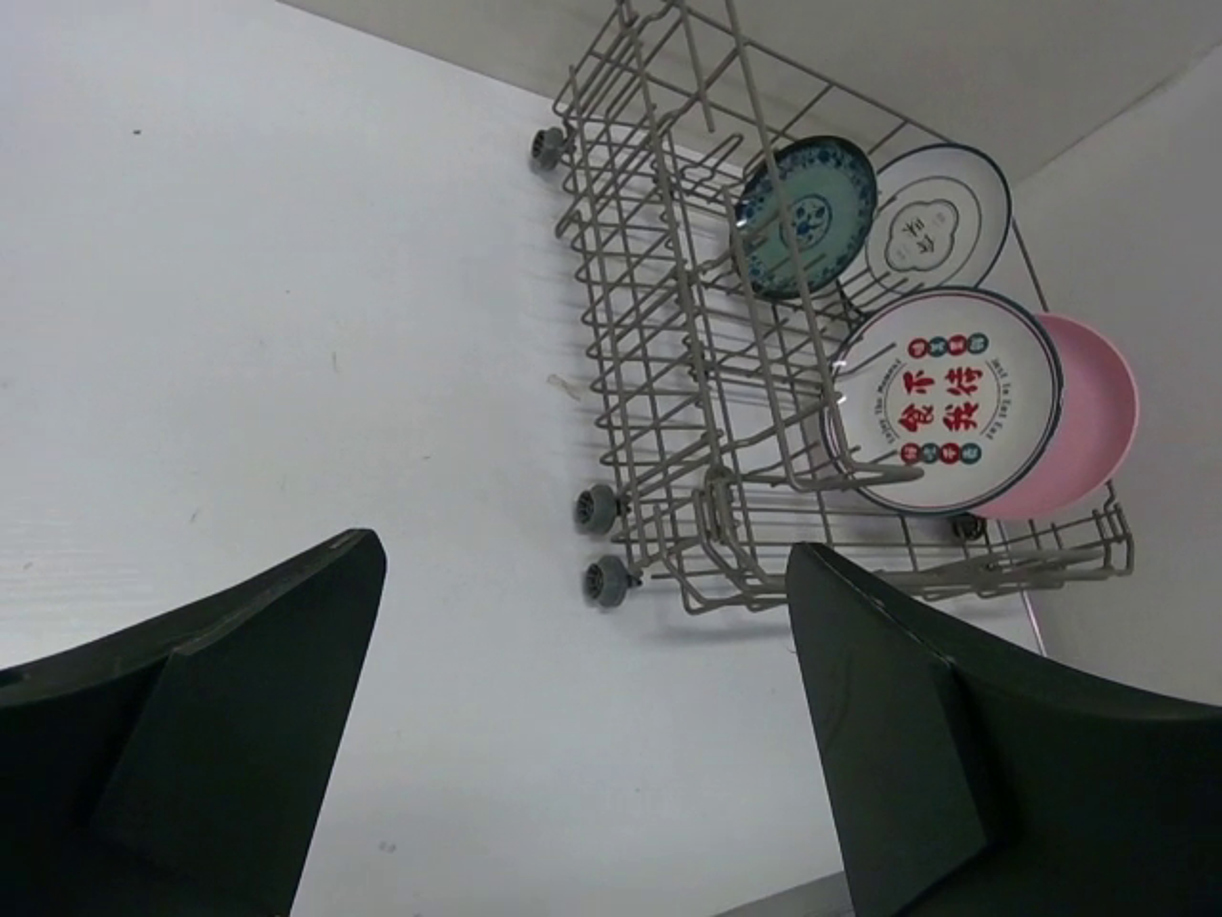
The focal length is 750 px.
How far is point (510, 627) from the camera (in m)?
0.49
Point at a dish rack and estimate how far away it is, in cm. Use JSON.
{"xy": [739, 358], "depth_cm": 68.3}
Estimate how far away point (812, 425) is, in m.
0.70
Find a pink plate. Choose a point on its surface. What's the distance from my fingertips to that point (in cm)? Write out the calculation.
Where the fingertips would meet: at (580, 549), depth ≈ 14.9 cm
Pink plate: at (1096, 430), depth ≈ 65.9 cm
Ahead = object depth − fingertip depth = 65.9 − 14.9 = 51.0 cm
Right of the fingertips ≈ 43.7 cm
Down from the fingertips ≈ -4.7 cm
Straight-line distance = √(ahead² + right² + down²) = √(51.0² + 43.7² + (-4.7)²) = 67.3 cm
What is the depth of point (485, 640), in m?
0.48
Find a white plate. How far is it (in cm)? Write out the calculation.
Location: (948, 381)
Edge pixels: (926, 293), (978, 504)
Size in the image = √((978 − 926)² + (504 − 293)²) = 217 px
True size ≈ 18.9 cm
Depth = focal length × true size ÷ size in the image = 750 × 18.9 ÷ 217 = 65.3 cm
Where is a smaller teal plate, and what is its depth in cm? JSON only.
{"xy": [829, 180], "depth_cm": 66.4}
